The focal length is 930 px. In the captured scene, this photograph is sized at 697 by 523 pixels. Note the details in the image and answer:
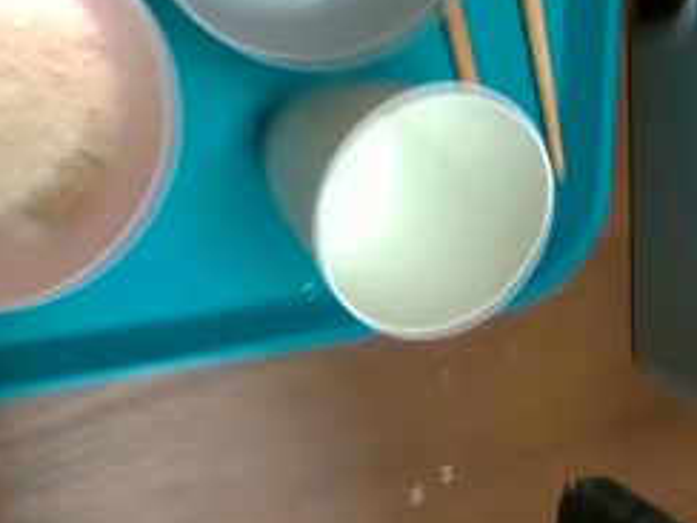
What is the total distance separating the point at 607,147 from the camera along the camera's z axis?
384 millimetres

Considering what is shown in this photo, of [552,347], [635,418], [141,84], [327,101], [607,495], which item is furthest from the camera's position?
[635,418]

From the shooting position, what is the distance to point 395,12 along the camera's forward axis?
30.6 cm

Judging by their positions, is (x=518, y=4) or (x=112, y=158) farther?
(x=518, y=4)

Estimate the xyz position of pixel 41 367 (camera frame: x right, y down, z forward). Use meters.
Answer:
(-0.111, 0.038, 0.328)

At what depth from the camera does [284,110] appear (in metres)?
0.335

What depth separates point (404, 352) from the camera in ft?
1.314

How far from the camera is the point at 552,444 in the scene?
44.6 centimetres

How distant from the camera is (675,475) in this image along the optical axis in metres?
0.481

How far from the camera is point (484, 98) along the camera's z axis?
27.5 centimetres

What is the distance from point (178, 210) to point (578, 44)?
17.1 centimetres

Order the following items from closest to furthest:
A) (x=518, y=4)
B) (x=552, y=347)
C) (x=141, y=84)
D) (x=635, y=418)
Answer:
(x=141, y=84) → (x=518, y=4) → (x=552, y=347) → (x=635, y=418)

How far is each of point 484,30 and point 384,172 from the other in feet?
0.290

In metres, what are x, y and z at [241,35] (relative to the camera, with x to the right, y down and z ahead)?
(-0.034, -0.071, 0.287)

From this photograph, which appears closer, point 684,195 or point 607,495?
point 607,495

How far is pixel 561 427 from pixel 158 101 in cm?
25.8

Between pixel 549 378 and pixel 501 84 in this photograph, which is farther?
pixel 549 378

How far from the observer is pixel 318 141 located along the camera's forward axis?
286 millimetres

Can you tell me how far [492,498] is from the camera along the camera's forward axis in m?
0.444

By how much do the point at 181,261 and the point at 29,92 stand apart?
8.8cm

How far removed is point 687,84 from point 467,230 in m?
0.133

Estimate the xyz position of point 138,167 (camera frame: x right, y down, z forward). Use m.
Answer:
(-0.067, -0.030, 0.291)

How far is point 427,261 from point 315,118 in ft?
0.191
